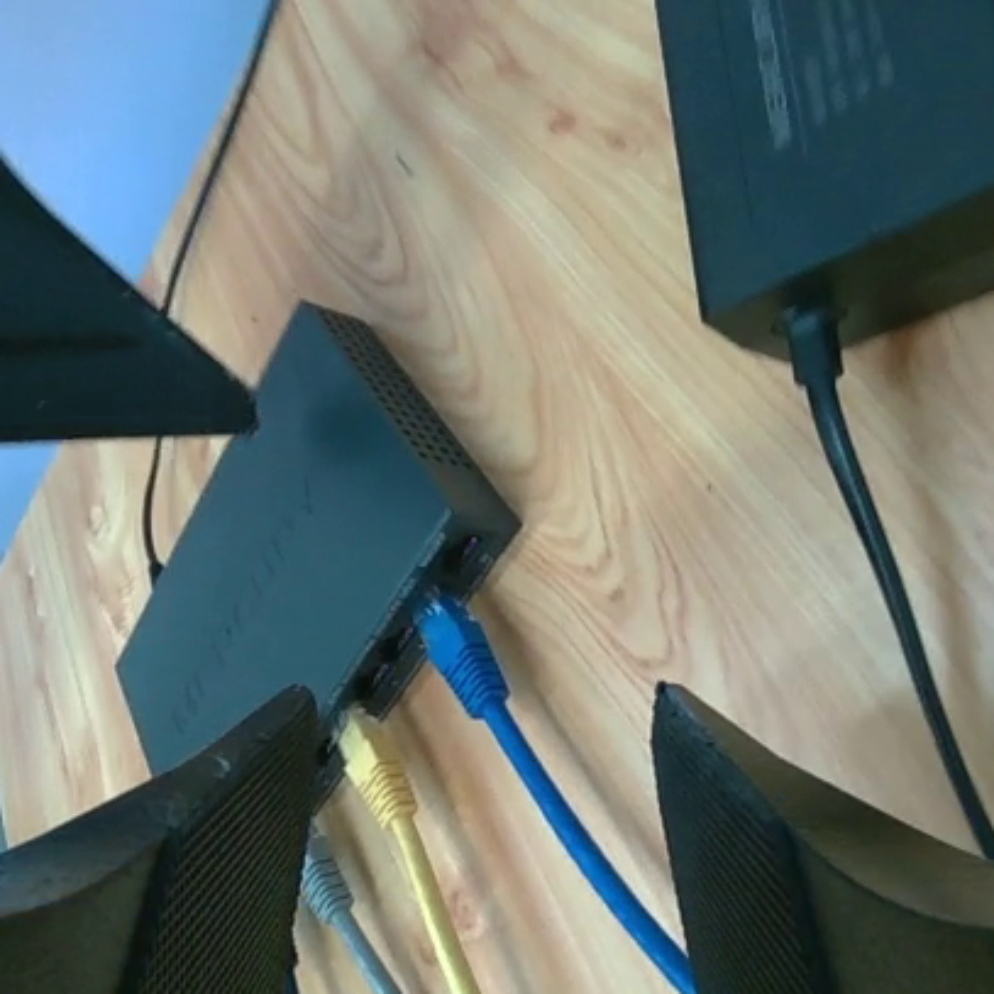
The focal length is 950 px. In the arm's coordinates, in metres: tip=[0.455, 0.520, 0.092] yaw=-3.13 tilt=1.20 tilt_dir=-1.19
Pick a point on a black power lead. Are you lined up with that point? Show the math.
Black power lead: pixel (809, 328)
Going straight down, the gripper lands at: (713, 721)
Gap right in the picture ≈ 0.040 m
Gap up in the picture ≈ 0.065 m
Picture right, in the arm's axes = (cos(yaw), sin(yaw)) = (cos(-3.13), sin(-3.13)) = (-1.000, -0.012)
Picture up, in the arm's axes = (-sin(yaw), cos(yaw)) = (0.012, -1.000)
Move = gap right × picture right + gap up × picture up = 0.040 × (-1.000, -0.012) + 0.065 × (0.012, -1.000) = (-0.039, -0.065) m
New position = tip + move = (0.455, 0.520) + (-0.039, -0.065) = (0.416, 0.455) m
Length of the move = √((-0.039)² + (-0.065)²) = 0.076 m
Lined up (within 0.02 m)? 0.076 ≥ 0.02, so no
